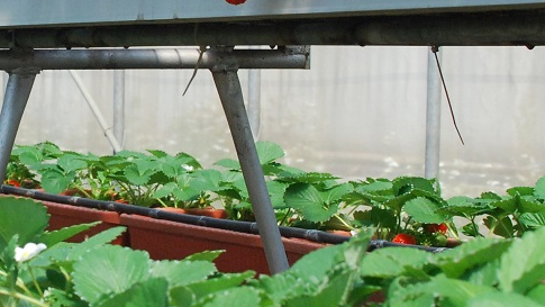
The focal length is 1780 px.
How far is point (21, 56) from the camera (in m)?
2.79
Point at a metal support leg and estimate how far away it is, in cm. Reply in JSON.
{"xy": [250, 168], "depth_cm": 288.3}
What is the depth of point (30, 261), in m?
2.08
